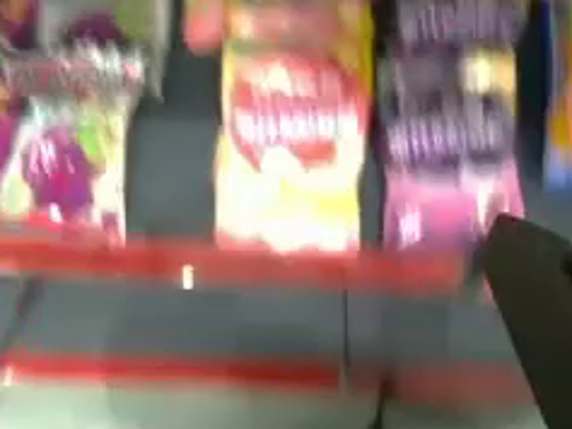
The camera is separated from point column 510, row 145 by 66.5 cm.
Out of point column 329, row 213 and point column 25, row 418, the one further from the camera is point column 25, row 418.
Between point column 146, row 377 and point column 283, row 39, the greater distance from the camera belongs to point column 146, row 377.
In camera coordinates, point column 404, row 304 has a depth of 105.9 cm.
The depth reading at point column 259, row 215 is 61.9 cm.
